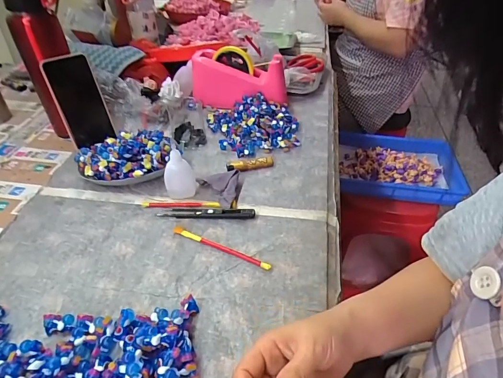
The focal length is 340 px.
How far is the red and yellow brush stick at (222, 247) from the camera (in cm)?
45.4
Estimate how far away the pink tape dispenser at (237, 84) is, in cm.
72.0
